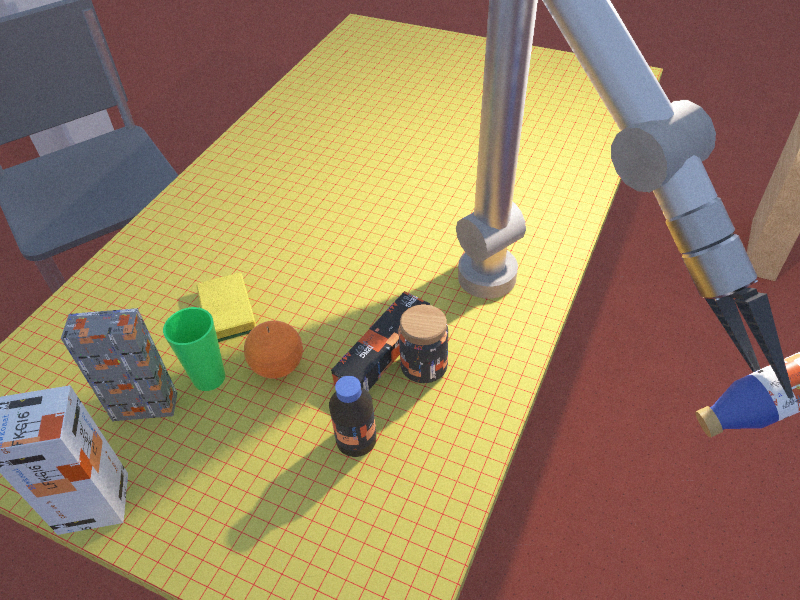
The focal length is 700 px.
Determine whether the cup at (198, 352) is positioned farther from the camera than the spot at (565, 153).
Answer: no
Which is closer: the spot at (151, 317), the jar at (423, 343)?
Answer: the jar at (423, 343)
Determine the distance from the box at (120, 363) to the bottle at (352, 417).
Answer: ~12 in
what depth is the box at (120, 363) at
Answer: ~34 in
